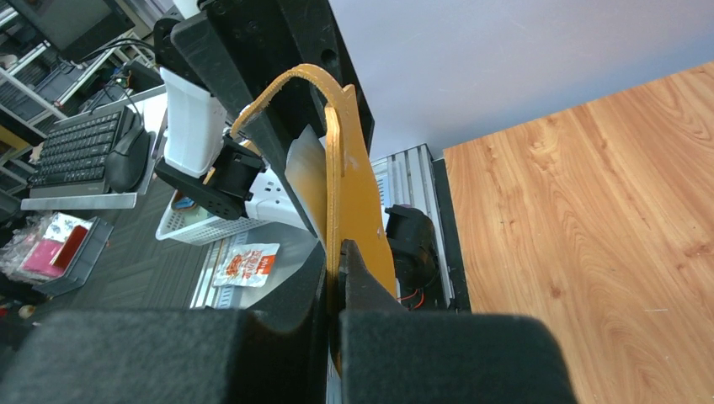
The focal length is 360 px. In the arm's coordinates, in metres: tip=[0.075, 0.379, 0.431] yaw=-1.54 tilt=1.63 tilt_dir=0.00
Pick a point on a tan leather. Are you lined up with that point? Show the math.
Tan leather: pixel (360, 199)
Spot straight below the gripper: (339, 247)
Gap right in the image: about 0.010 m
Gap up in the image: about 0.025 m
Image right, in the arm's axes = (cos(yaw), sin(yaw)) = (cos(-1.54), sin(-1.54)) = (0.031, -1.000)
Image up, in the arm's axes = (-sin(yaw), cos(yaw)) = (1.000, 0.031)
Move = gap right * image right + gap up * image up = 0.010 * (0.031, -1.000) + 0.025 * (1.000, 0.031) = (0.025, -0.009) m
Target = tip + move = (0.075, 0.379) + (0.025, -0.009) = (0.100, 0.370) m
Distance to move = sqrt(0.025^2 + (-0.009)^2) = 0.027 m
Lined up (within 0.02 m)? 0.027 >= 0.02, so no
